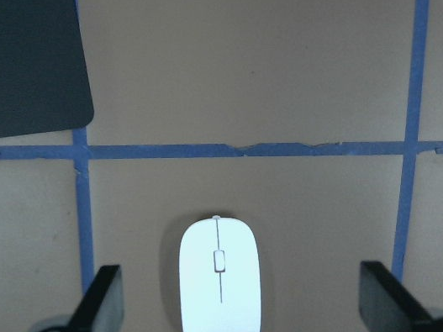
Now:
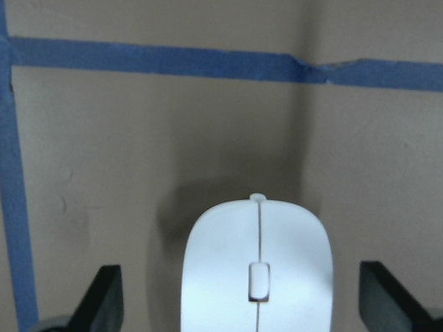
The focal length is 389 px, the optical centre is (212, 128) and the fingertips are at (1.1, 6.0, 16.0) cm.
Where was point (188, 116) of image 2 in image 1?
[178, 178]
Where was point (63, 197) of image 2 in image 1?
[112, 227]
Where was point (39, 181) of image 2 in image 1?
[100, 219]
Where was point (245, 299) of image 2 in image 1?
[212, 271]
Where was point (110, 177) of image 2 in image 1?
[138, 214]
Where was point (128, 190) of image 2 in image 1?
[148, 220]
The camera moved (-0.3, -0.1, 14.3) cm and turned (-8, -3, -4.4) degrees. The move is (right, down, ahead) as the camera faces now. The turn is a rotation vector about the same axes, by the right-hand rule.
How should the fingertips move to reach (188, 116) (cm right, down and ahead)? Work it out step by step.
Match in image 1: (178, 178)
Lens distortion: small
With the camera's turn undone = (178, 178) rotated by (8, 3, 4.4) degrees = (197, 121)
Disparity in x = 197 - 188 = 9 px, too small to triangulate
Estimated depth ≈ 14.2 cm
Right of the camera = (x - centre x) × depth / focal length = (188 - 212) × 14.2 / 389 = -0.9 cm
Down from the camera = (y - centre y) × depth / focal length = (116 - 128) × 14.2 / 389 = -0.4 cm
Offset = (right, down, depth) - fingertips = (-0.9, -0.4, 14.2) - (1.1, 6.0, 16.0) = (-2.0, -6.4, -1.8) cm
If I closed now, would that point be between the fingertips? no
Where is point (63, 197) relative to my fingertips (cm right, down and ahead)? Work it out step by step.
Match in image 1: (112, 227)
Lens distortion: small
With the camera's turn undone = (112, 227) rotated by (8, 3, 4.4) degrees = (131, 163)
Disparity in x = 131 - 63 = 68 px
Pixels from centre = 131 - 212 = -81 px
Depth = (focal length × move right - pixels from centre × move ahead) / disparity = (389 × (-0.3) - (-81) × 14.3) / 68 = (-116.7 - (-1158.3)) / 68 = 1041.6 / 68 = 15.3 cm
Right of the camera = (x - centre x) × depth / focal length = (63 - 212) × 15.3 / 389 = -5.9 cm
Down from the camera = (y - centre y) × depth / focal length = (197 - 128) × 15.3 / 389 = 2.7 cm
Offset = (right, down, depth) - fingertips = (-5.9, 2.7, 15.3) - (1.1, 6.0, 16.0) = (-7.0, -3.3, -0.7) cm
If I closed now, would that point be between the fingertips? no
